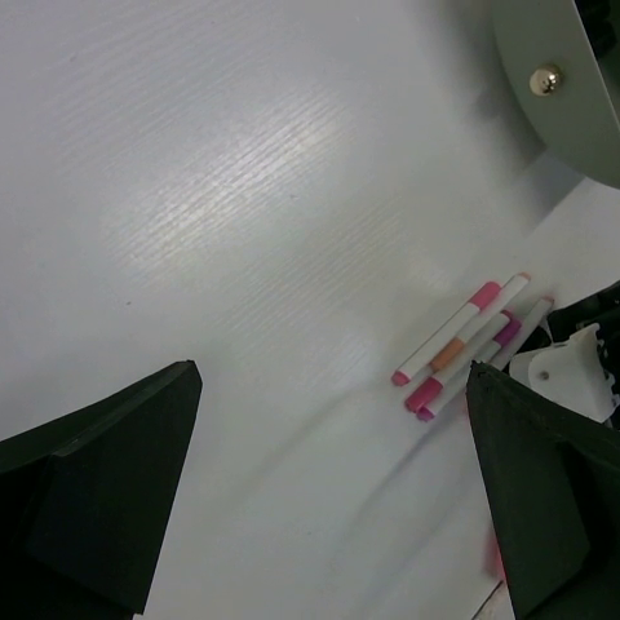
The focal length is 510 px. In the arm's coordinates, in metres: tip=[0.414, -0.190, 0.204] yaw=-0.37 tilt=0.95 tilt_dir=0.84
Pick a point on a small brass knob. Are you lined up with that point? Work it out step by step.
Small brass knob: pixel (545, 80)
Where the gripper would land if lowered straight down: (206, 340)
Gap right in the image ≈ 0.231 m
Gap up in the image ≈ 0.183 m
Image right, in the arm's axes = (cos(yaw), sin(yaw)) = (cos(-0.37), sin(-0.37)) = (0.932, -0.362)
Image up, in the arm's axes = (-sin(yaw), cos(yaw)) = (0.362, 0.932)
Move = gap right · image right + gap up · image up = 0.231 · (0.932, -0.362) + 0.183 · (0.362, 0.932) = (0.282, 0.087) m
Target = tip + move = (0.414, -0.190) + (0.282, 0.087) = (0.696, -0.103) m
Distance to move = √(0.282² + 0.087²) = 0.295 m
Lined up (within 0.02 m)? 0.295 ≥ 0.02, so no
